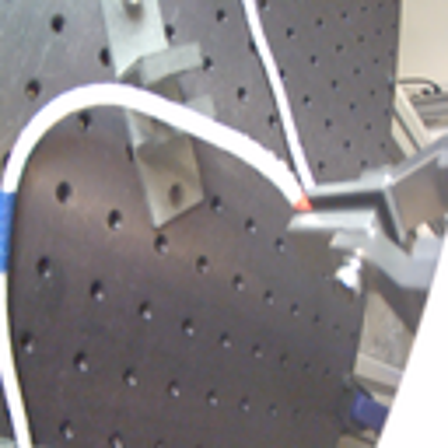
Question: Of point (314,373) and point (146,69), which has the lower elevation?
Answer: Point (314,373)

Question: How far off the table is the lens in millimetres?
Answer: Roughly 151 mm

